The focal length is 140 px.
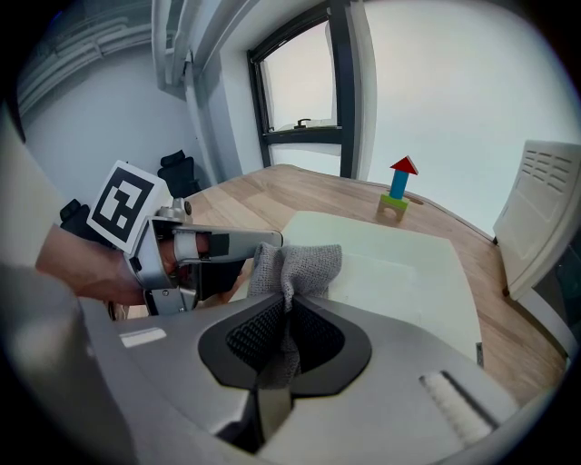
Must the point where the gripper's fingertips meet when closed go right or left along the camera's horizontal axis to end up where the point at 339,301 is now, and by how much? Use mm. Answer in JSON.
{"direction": "right", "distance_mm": 51}

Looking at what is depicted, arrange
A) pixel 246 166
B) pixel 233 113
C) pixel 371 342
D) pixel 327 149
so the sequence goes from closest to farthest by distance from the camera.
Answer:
pixel 371 342 < pixel 327 149 < pixel 233 113 < pixel 246 166

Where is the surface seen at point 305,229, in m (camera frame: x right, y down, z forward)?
(0.018, 0.001, 0.177)

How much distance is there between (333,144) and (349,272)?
0.865 m

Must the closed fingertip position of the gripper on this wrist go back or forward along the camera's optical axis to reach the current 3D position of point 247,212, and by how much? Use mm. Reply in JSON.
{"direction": "forward", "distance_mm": 245}

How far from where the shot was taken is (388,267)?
0.116 metres

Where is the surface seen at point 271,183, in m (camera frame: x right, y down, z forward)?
(-0.077, -0.177, 0.515)

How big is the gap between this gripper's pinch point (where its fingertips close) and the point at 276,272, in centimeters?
1.7

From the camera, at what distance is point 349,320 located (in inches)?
2.53

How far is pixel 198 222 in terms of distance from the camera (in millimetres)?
348

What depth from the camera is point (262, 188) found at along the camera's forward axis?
0.483m

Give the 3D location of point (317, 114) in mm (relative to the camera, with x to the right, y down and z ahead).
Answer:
(175, -772, 767)

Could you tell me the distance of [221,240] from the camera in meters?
0.116

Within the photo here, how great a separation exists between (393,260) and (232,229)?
0.540 ft

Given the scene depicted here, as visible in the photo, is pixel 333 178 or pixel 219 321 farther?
pixel 333 178

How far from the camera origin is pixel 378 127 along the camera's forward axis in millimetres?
548

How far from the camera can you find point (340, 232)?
163 mm

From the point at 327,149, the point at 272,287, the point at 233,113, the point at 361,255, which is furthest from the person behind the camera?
the point at 233,113

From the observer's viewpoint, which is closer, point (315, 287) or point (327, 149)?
point (315, 287)

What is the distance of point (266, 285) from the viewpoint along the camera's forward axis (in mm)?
109

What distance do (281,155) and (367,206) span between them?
1077 mm

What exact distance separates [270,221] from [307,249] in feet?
0.679

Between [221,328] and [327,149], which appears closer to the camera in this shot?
[221,328]

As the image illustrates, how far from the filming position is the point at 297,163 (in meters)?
1.075

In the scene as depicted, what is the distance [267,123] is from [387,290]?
57.30 inches

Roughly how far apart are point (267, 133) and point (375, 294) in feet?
4.686

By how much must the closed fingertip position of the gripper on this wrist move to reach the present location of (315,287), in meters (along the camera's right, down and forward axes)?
(0.027, -0.002, 0.005)
